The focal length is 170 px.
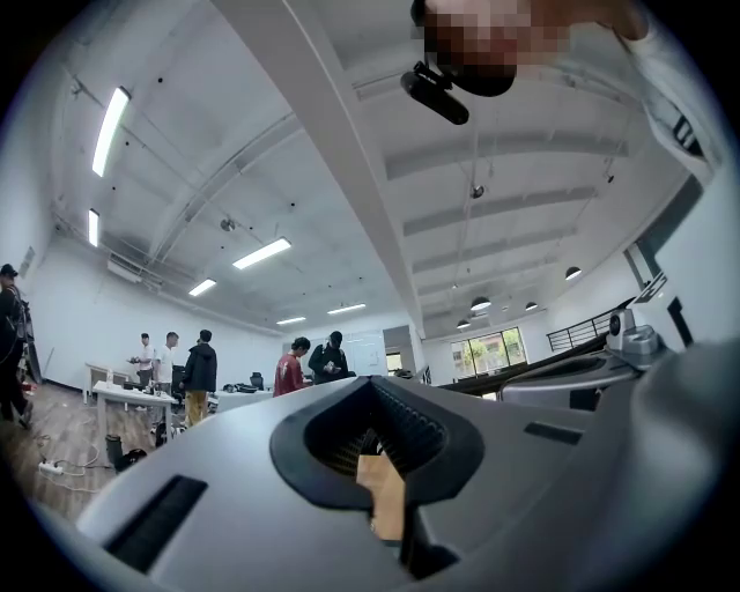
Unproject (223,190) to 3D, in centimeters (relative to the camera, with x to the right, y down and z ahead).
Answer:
(-223.7, -159.7, 200.7)

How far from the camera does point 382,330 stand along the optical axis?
19.103 ft

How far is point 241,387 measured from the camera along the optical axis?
263.6 centimetres

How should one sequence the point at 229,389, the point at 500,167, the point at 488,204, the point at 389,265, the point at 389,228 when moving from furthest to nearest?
the point at 488,204
the point at 229,389
the point at 500,167
the point at 389,265
the point at 389,228

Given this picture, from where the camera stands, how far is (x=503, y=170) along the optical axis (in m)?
2.232

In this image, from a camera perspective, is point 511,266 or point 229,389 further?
point 511,266

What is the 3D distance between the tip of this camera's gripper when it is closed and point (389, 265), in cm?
179.3

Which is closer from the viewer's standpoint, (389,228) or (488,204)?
(389,228)

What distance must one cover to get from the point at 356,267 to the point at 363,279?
26.99 inches

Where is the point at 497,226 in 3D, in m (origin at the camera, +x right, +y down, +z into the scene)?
(3.144, -1.636, 3.530)

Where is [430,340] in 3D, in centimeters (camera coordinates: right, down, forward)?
(249.9, 190.5, 666.1)

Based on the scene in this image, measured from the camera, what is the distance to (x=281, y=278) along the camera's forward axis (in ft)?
15.027

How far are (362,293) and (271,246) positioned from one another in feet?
13.166

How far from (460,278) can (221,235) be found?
22.194ft

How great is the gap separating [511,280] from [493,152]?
5.695m

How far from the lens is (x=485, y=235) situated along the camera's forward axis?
3824 mm

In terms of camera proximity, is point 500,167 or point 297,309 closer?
point 500,167

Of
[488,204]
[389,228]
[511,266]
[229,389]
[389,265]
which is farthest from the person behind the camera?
[511,266]

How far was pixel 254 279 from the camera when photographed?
14.550ft

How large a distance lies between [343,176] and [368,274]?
4.081m

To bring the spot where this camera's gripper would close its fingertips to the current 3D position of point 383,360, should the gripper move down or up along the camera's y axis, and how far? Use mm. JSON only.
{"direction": "down", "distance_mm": 2132}

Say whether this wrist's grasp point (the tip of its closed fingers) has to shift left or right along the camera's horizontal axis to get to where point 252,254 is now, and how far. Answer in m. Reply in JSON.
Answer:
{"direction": "left", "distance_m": 1.768}

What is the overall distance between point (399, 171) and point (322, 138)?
6.328 ft

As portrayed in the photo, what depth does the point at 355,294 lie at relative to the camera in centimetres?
608.2

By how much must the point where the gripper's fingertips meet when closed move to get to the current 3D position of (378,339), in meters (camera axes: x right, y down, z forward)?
(0.338, 1.507, 5.656)

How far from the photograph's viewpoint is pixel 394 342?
5776 millimetres

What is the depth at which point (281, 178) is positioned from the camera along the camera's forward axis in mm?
2134
